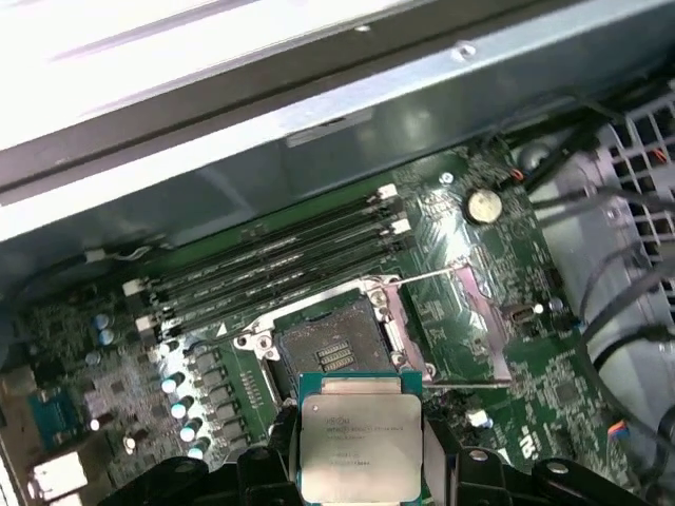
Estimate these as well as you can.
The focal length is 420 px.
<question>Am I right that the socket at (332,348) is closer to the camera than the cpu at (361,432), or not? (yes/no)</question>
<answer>no</answer>
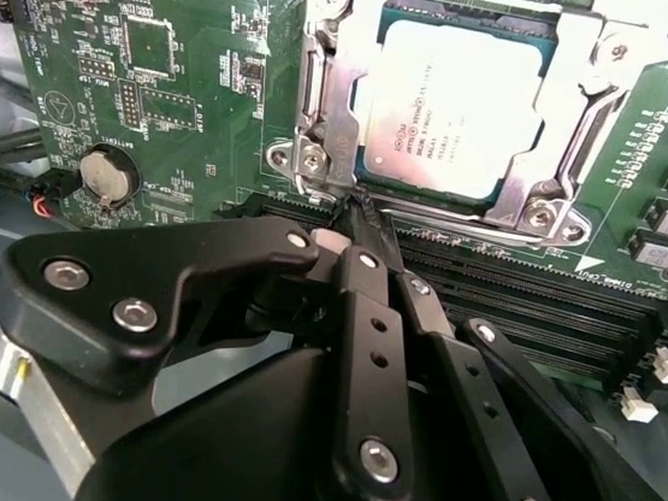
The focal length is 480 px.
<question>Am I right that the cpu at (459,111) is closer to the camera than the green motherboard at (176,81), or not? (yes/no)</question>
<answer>yes</answer>
